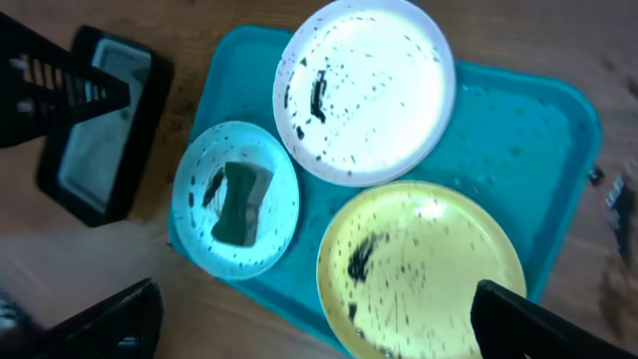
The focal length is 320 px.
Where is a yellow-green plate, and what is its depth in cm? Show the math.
Location: (418, 269)
Edges: (316, 270), (522, 270)
Span in pixels = 522 − 316 = 206 px
Real span ≈ 18.9 cm
Depth = focal length × real span / span in pixels = 320 × 18.9 / 206 = 29.4 cm
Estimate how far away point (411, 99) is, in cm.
30.7
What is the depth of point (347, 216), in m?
0.332
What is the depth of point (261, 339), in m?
0.384
